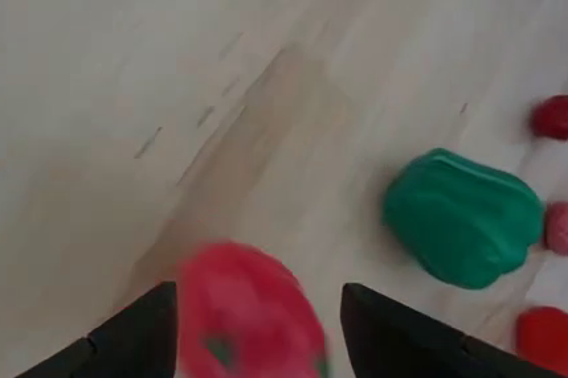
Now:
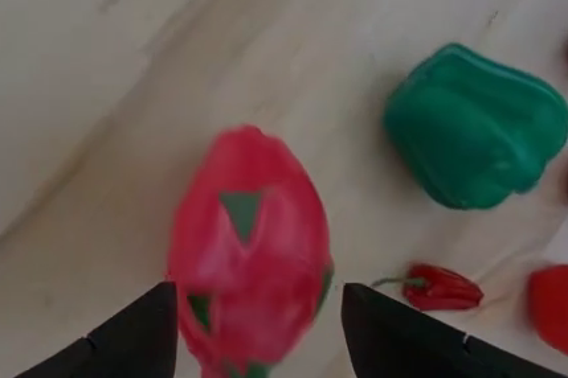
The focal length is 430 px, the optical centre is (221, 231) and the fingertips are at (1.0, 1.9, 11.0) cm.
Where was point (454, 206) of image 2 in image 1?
[450, 282]
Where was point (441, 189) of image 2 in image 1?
[437, 270]
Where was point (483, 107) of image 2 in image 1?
[470, 207]
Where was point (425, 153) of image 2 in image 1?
[422, 243]
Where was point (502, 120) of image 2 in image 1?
[482, 215]
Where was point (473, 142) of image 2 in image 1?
[464, 237]
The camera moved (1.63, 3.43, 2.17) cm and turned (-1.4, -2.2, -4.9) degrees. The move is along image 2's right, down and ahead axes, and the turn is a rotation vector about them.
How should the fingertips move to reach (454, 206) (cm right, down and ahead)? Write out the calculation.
Match in image 1: (450, 282)
Lens distortion: small
Without the rotation = (450, 282) rotated by (1.4, 2.2, 4.9) degrees = (466, 293)
Parallax in y = 293 - 206 = 87 px
Pixels from centre = 293 - 231 = 62 px
Depth = (focal length × move down - pixels from centre × move ahead) / parallax = (430 × 3.43 - 62 × 2.17) / 87 = (1474.9 - 134.54) / 87 = 1340.36 / 87 = 15.4 cm
Right of the camera = (x - centre x) × depth / focal length = (454 - 221) × 15.4 / 430 = 8.3 cm
Down from the camera = (y - centre y) × depth / focal length = (206 - 231) × 15.4 / 430 = -0.9 cm
From the fingertips = (right, down, depth) - fingertips = (8.3, -0.9, 15.4) - (1.0, 1.9, 11.0) = (7.3, -2.8, 4.4) cm
Is that point where the fingertips would close? no
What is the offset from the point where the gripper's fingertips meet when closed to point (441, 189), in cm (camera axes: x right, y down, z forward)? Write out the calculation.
Match in image 1: (437, 270)
Lens distortion: small
Without the rotation = (437, 270) rotated by (1.4, 2.2, 4.9) degrees = (454, 279)
Parallax in y = 279 - 189 = 90 px
Pixels from centre = 279 - 231 = 48 px
Depth = (focal length × move down - pixels from centre × move ahead) / parallax = (430 × 3.43 - 48 × 2.17) / 90 = (1474.9 - 104.16) / 90 = 1370.74 / 90 = 15.2 cm
Right of the camera = (x - centre x) × depth / focal length = (441 - 221) × 15.2 / 430 = 7.8 cm
Down from the camera = (y - centre y) × depth / focal length = (189 - 231) × 15.2 / 430 = -1.5 cm
From the fingertips = (right, down, depth) - fingertips = (7.8, -1.5, 15.2) - (1.0, 1.9, 11.0) = (6.8, -3.4, 4.2) cm
Is that point where the fingertips would close? no
